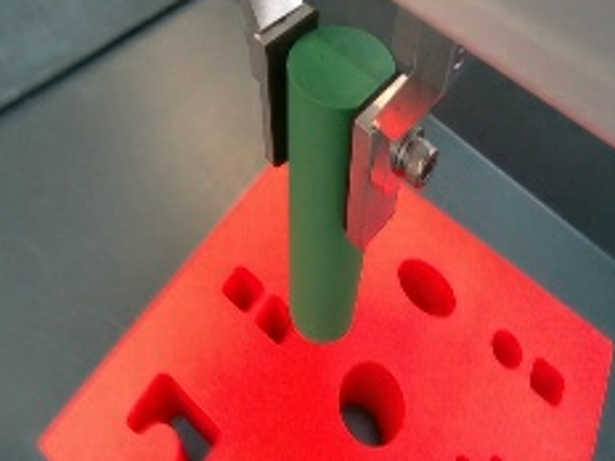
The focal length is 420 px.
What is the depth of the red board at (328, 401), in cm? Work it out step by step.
Physical size ≈ 26.1 cm
Endpoints: (105, 362), (591, 447)
Size in the image = sqrt((591 - 105)^2 + (447 - 362)^2) = 493 px
Distance from the camera = focal length * physical size / size in the image = 420 * 26.1 / 493 = 22.2 cm
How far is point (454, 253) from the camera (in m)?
0.268
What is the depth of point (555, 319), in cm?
25.4
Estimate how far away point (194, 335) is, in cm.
22.6
